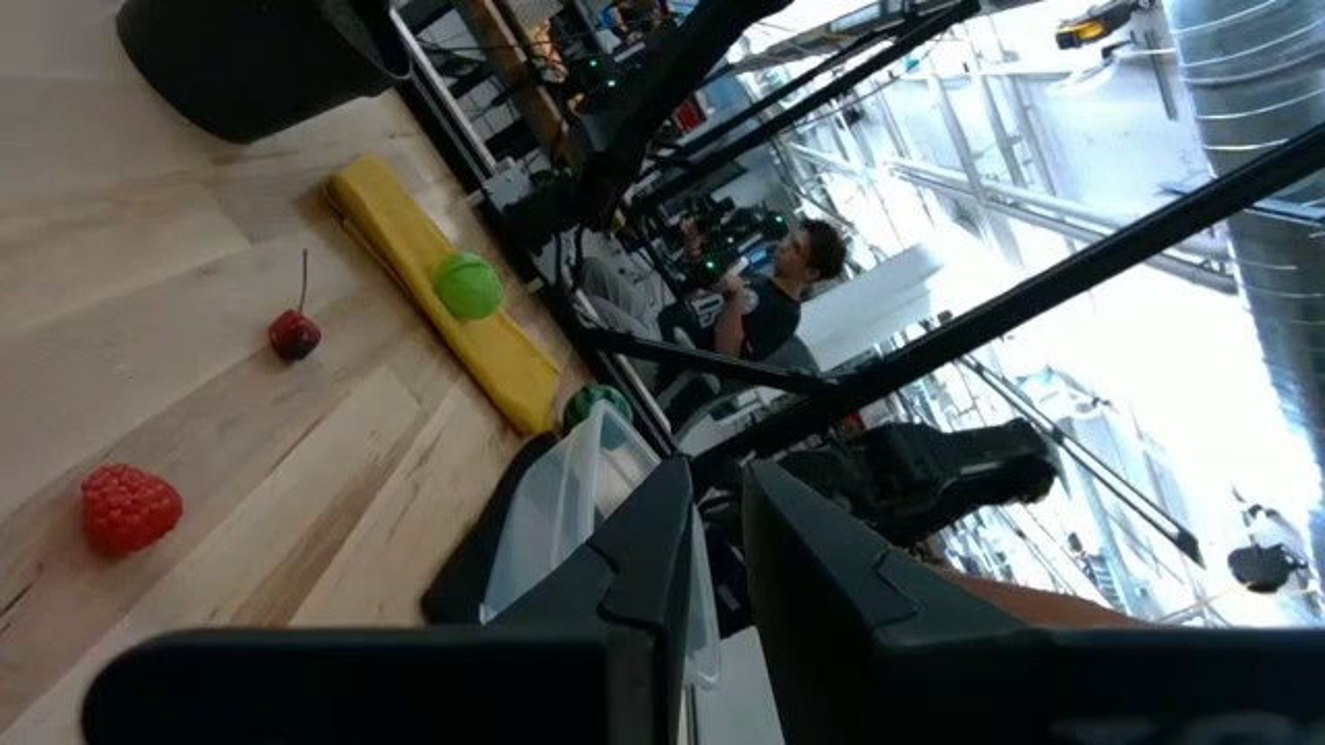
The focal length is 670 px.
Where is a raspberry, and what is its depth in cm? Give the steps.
Location: (131, 499)
Endpoints: (132, 468), (132, 549)
Apparent size = 549 - 468 = 81 px
Actual size ≈ 2.5 cm
Distance from the camera = focal length * actual size / apparent size = 670 * 2.5 / 81 = 20.7 cm
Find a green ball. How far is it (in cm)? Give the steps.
Location: (466, 282)
Endpoints: (442, 261), (493, 312)
Apparent size = sqrt((493 - 442)^2 + (312 - 261)^2) = 72 px
Actual size ≈ 5.2 cm
Distance from the camera = focal length * actual size / apparent size = 670 * 5.2 / 72 = 48.4 cm
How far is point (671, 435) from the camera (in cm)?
91.0
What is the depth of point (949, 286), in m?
4.65
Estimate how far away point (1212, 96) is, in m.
2.27
